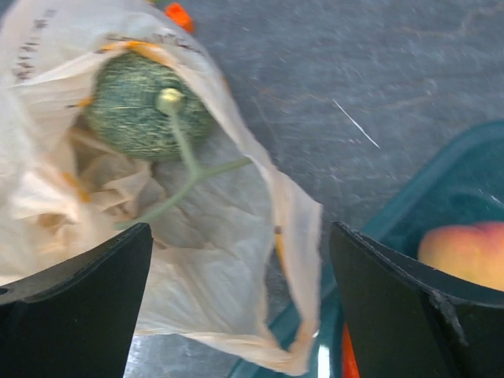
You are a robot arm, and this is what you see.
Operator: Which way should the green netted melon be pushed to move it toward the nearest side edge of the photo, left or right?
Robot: left
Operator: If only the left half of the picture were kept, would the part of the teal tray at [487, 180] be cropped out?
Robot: yes
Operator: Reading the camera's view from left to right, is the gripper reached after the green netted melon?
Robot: yes
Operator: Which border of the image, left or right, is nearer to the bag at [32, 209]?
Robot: left
